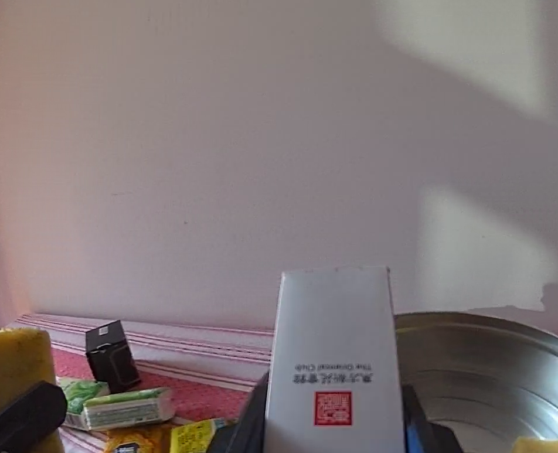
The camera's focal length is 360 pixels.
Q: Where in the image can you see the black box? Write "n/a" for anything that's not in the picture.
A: [111, 353]
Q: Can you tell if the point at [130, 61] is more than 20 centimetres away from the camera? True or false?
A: true
